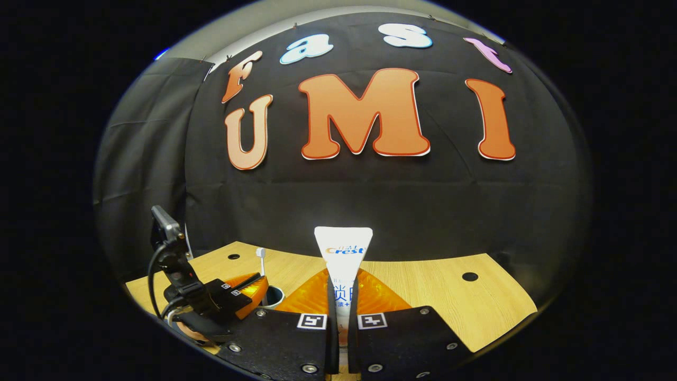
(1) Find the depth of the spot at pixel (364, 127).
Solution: 0.374 m
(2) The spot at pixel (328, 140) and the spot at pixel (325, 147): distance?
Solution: 0.023 m
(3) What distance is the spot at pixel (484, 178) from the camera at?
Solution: 0.320 m
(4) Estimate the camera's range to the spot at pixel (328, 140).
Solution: 0.411 m
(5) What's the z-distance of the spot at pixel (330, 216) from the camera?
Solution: 0.481 m
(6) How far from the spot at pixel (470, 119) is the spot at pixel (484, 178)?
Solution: 0.176 m
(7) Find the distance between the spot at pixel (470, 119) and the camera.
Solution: 0.287 m
